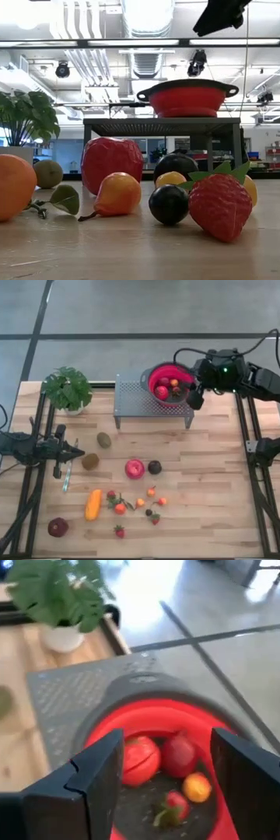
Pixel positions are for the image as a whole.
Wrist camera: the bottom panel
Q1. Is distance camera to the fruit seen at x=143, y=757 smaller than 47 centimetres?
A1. yep

